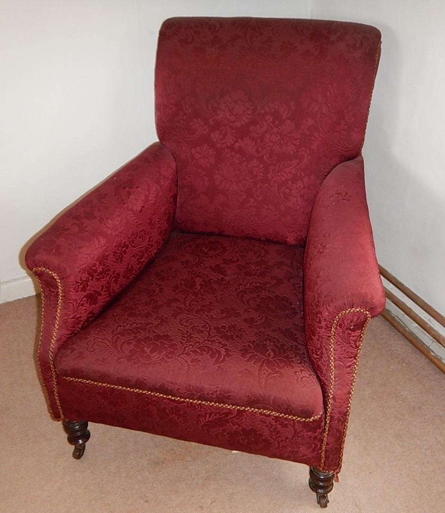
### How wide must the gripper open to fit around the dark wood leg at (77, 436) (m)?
0.05

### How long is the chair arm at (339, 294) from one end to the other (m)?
0.61

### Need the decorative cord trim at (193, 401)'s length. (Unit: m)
0.53

